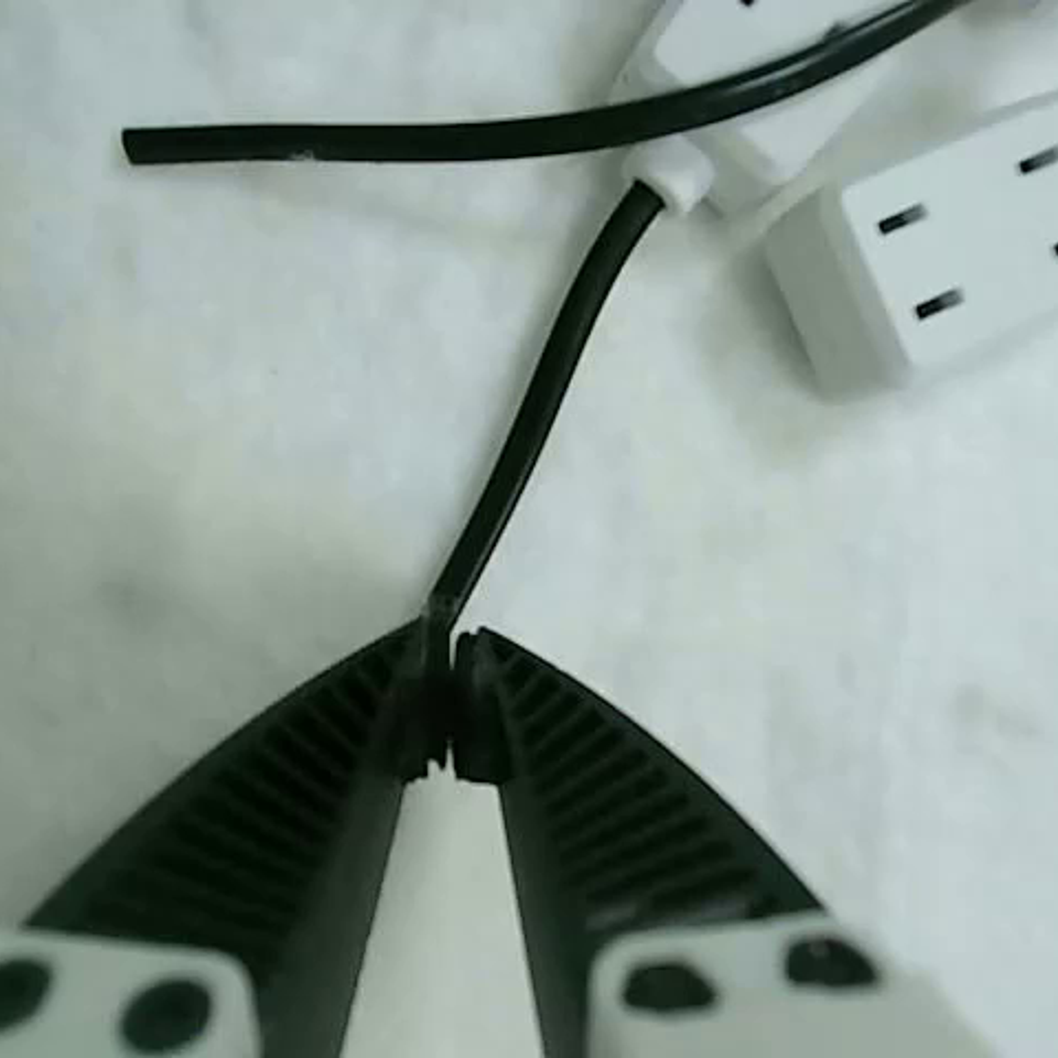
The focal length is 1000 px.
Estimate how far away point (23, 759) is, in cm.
13.4
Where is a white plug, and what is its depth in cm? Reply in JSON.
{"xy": [913, 265], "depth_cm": 12.7}
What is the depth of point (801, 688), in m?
0.142
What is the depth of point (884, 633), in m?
0.144
